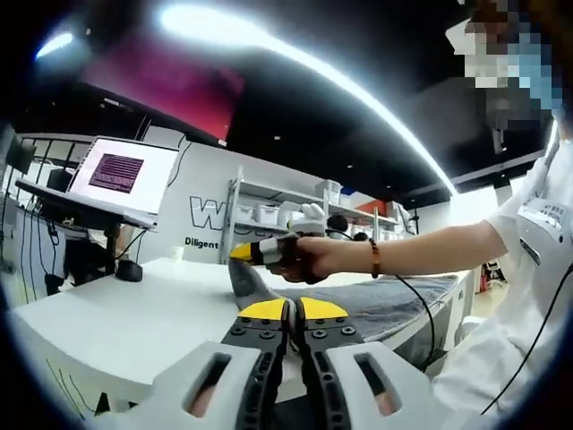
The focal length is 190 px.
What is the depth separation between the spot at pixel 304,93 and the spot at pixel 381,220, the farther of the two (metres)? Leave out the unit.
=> 2.12
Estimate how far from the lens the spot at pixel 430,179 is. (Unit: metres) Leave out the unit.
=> 3.74
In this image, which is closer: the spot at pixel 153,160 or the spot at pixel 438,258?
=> spot at pixel 438,258
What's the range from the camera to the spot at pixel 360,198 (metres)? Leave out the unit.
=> 4.66
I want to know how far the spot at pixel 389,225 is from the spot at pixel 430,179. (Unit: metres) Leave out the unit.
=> 1.63
